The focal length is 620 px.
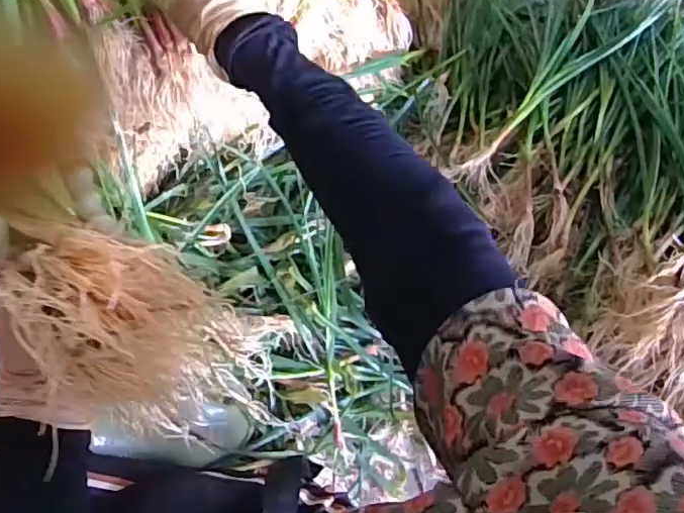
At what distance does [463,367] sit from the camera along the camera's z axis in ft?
0.932

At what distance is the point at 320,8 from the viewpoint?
637 mm

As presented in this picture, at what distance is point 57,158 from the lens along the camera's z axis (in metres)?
0.552

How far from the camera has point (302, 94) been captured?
15.63 inches

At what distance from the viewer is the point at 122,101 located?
519 millimetres

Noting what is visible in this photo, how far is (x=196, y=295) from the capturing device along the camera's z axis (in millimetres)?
350

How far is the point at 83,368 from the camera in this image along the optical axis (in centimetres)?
32.1

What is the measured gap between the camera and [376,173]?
0.378 m

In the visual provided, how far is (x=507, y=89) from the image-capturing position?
826mm
